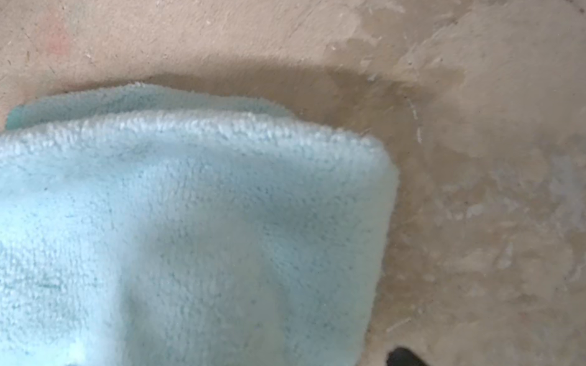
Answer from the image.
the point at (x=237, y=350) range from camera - 5.0 in.
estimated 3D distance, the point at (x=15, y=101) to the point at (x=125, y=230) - 3.1 in.
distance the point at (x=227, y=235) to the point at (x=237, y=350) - 1.2 in.
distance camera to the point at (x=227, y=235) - 5.1 in.
